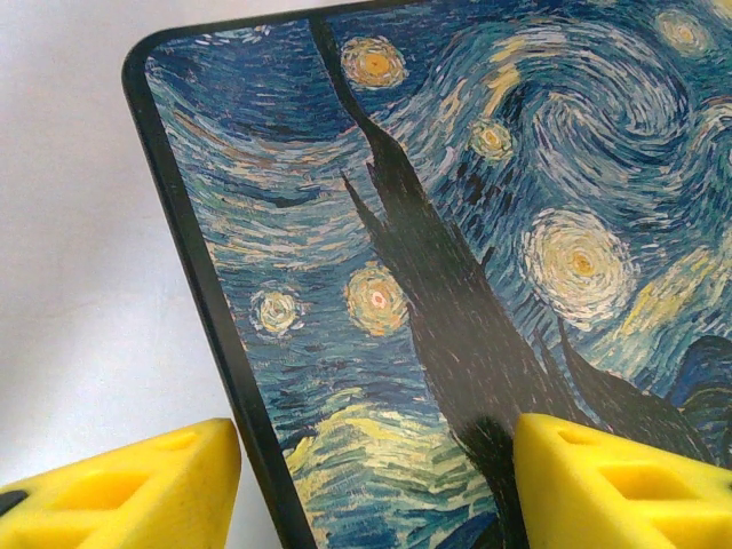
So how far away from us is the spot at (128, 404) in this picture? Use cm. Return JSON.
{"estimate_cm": 15.2}

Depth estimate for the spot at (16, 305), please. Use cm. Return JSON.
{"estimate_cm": 15.4}

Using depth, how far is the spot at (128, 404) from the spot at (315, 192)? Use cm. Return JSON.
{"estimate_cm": 10.9}

